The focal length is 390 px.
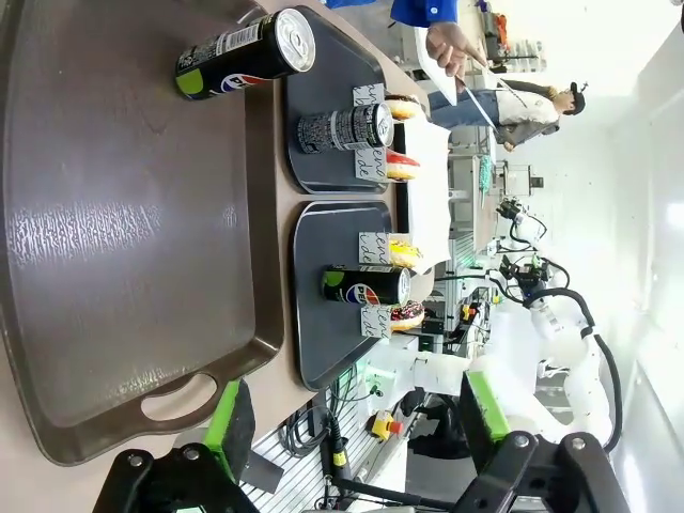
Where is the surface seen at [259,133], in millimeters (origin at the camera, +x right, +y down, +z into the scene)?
(-87, -135, 388)

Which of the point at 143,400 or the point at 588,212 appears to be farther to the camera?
the point at 588,212

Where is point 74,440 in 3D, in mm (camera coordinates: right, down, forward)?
(-195, 131, 214)

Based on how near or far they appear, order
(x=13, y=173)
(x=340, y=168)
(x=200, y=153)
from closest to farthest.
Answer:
(x=13, y=173) → (x=200, y=153) → (x=340, y=168)

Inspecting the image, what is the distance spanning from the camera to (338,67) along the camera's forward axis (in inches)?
21.93

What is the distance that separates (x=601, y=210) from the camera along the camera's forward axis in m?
4.33

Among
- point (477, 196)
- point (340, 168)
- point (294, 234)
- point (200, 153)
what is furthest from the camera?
point (477, 196)

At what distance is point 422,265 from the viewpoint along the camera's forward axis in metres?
0.87

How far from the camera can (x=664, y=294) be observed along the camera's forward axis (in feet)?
10.34

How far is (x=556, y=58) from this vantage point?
4047mm

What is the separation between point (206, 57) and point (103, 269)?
18.2cm

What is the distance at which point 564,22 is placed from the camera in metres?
3.66

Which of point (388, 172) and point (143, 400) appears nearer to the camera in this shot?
point (143, 400)

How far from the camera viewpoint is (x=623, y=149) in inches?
155.65

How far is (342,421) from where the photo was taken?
96.2cm

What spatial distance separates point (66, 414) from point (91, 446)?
30 millimetres

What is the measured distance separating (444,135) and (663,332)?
397.1 centimetres

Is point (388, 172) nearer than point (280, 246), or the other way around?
point (280, 246)

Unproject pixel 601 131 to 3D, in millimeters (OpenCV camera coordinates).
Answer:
(3405, -1697, 4082)

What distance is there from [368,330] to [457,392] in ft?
1.62

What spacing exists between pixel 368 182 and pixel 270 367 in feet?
1.21

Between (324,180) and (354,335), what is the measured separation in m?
0.27

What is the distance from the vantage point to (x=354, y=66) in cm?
60.7
